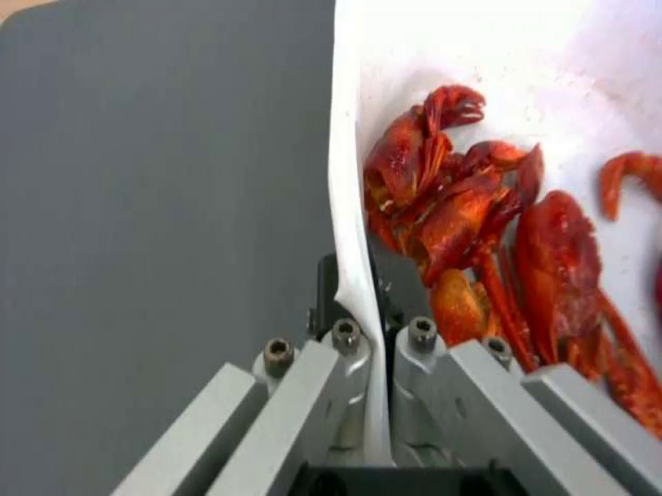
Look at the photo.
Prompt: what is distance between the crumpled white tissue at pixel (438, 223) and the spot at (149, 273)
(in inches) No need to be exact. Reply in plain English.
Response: I don't see the crumpled white tissue anywhere in the frame.

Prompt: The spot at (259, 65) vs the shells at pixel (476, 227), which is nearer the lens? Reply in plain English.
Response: Looks like the shells at pixel (476, 227).

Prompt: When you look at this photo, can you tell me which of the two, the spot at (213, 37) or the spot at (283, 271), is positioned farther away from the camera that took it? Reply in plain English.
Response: The spot at (213, 37) is further.

